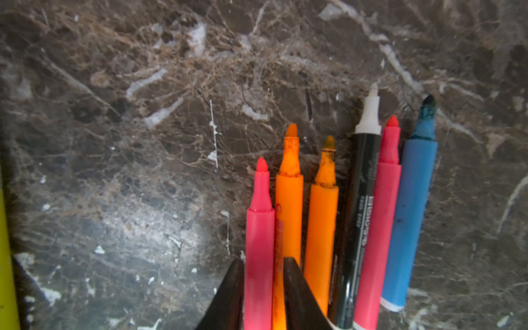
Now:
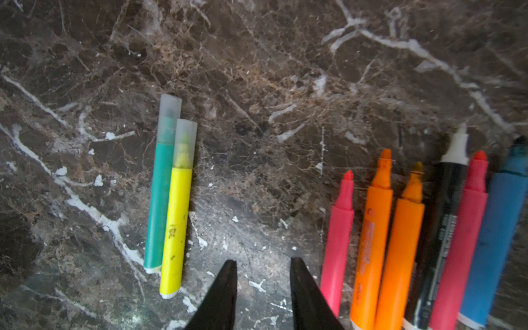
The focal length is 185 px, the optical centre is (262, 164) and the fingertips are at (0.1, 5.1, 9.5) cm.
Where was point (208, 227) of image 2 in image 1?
[56, 271]
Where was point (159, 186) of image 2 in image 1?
out of view
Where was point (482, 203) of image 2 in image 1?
[397, 177]
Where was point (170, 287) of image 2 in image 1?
out of view
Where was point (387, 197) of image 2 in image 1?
[297, 186]
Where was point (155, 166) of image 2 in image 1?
out of view
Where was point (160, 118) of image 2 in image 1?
out of view
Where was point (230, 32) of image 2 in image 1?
out of view
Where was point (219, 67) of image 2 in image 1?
[18, 8]
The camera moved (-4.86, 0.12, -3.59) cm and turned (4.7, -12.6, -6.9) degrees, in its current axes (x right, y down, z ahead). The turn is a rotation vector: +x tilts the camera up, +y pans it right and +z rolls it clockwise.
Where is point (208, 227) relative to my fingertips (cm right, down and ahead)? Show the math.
In image 1: (56, 271)
Lens distortion: small
Corrected for the turn = (56, 271) rotated by (-4.7, 12.6, 6.9) degrees = (115, 249)
Parallax in x = 115 - 208 = -93 px
Pixels from centre = 115 - 262 = -147 px
Depth = (focal length * move right - pixels from centre * move ahead) / parallax = (185 * (-4.86) - (-147) * (-3.59)) / (-93) = (-899.1 - 527.73) / (-93) = -1426.83 / (-93) = 15.3 cm
Right of the camera: about -4.6 cm
Down from the camera: about 4.9 cm
Offset = (right, down, depth) - fingertips = (-4.6, 4.9, 15.3) - (0.1, 5.1, 9.5) = (-4.7, -0.2, 5.8) cm
Would closing now pinch that exact spot? no
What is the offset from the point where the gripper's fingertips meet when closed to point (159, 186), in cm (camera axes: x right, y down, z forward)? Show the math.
In image 1: out of view, so can't triangulate
Estimated depth: about 14.6 cm
Right of the camera: about -8.2 cm
Down from the camera: about 1.6 cm
Offset = (right, down, depth) - fingertips = (-8.2, 1.6, 14.6) - (0.1, 5.1, 9.5) = (-8.3, -3.5, 5.1) cm
Would closing now pinch that exact spot? no
